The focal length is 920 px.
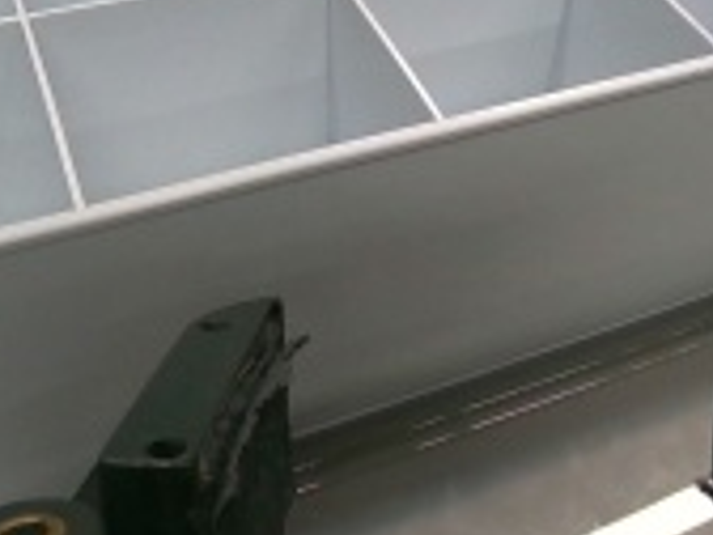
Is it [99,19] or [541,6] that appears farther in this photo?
[541,6]

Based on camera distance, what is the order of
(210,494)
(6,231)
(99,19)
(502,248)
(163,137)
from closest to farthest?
1. (210,494)
2. (6,231)
3. (502,248)
4. (99,19)
5. (163,137)

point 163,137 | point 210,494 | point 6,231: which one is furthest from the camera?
point 163,137

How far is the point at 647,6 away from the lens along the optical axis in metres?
0.194

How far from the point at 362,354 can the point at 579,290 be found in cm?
4.5

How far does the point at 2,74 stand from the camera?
0.181m

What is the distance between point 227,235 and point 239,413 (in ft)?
0.148

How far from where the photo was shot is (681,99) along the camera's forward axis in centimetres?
14.0

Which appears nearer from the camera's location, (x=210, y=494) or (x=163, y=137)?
(x=210, y=494)

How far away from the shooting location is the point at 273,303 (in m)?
0.122

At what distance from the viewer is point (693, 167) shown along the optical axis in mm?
157

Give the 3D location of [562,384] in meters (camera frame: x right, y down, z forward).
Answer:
(0.043, 0.024, 0.188)

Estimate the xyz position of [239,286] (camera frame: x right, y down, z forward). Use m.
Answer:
(-0.017, 0.003, 0.134)

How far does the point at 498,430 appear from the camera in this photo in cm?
18.1

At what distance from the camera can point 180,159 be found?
0.694ft

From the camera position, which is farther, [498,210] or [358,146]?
[498,210]

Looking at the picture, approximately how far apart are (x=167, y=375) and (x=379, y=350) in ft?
0.268

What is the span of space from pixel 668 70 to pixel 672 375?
0.259 feet

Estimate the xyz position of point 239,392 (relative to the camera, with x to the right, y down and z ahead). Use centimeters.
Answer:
(-1.1, 1.2, 8.5)

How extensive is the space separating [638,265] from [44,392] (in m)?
0.110

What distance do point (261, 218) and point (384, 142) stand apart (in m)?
0.019

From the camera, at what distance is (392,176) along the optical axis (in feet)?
0.419

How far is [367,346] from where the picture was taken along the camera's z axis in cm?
16.0
